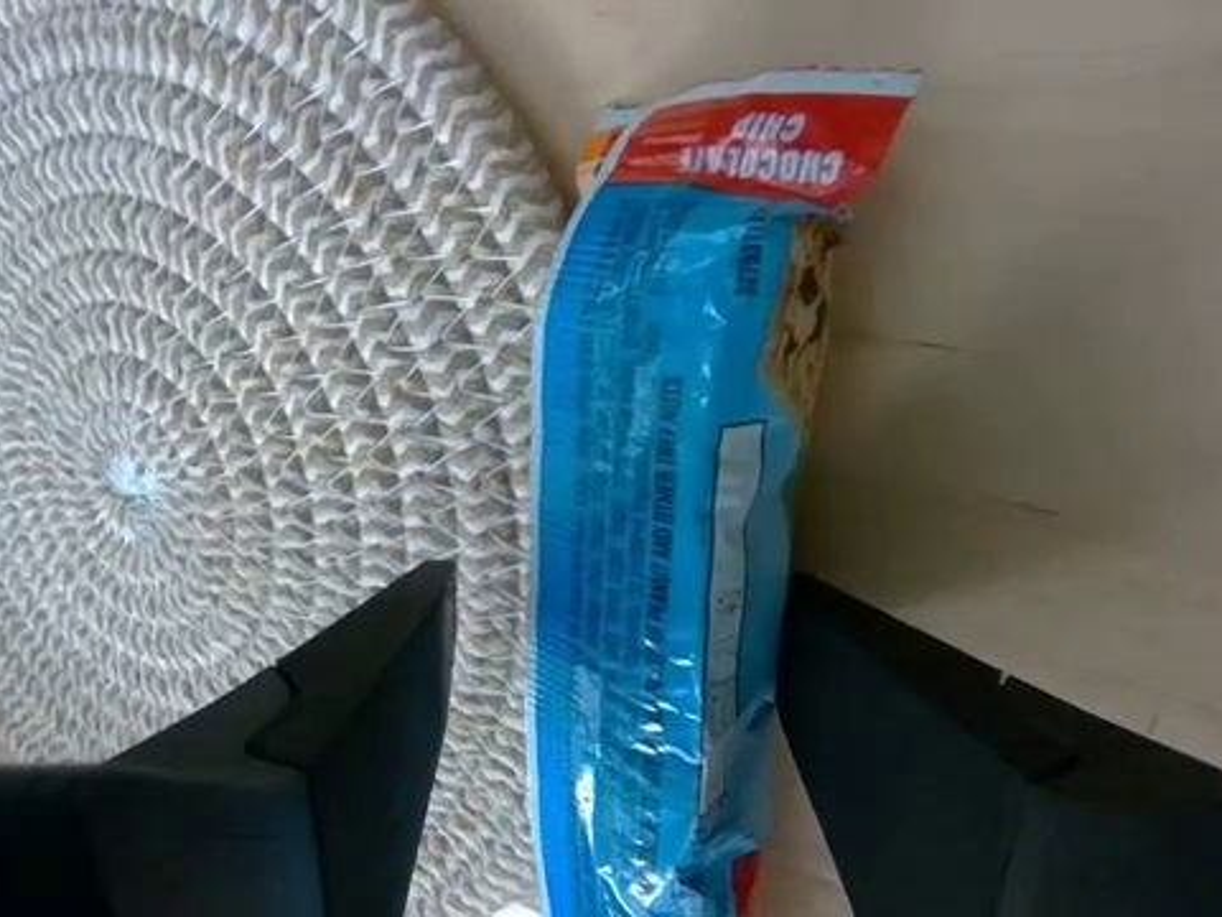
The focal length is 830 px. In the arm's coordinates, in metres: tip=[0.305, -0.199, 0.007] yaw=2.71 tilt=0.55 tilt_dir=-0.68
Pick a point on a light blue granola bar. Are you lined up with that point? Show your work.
Light blue granola bar: at (675, 510)
Where the gripper would land: (632, 609)
Offset right in the picture ≈ 0.014 m
Offset up in the picture ≈ 0.020 m
Picture right, in the arm's axes = (cos(yaw), sin(yaw)) = (cos(2.71), sin(2.71)) = (-0.908, 0.418)
Picture up, in the arm's axes = (-sin(yaw), cos(yaw)) = (-0.418, -0.908)
Move = offset right * picture right + offset up * picture up = 0.014 * (-0.908, 0.418) + 0.020 * (-0.418, -0.908) = (-0.021, -0.012) m
Target = tip + move = (0.305, -0.199) + (-0.021, -0.012) = (0.284, -0.211) m
Length of the move = sqrt((-0.021)^2 + (-0.012)^2) = 0.024 m
Lined up (within 0.02 m)? 0.024 >= 0.02, so no
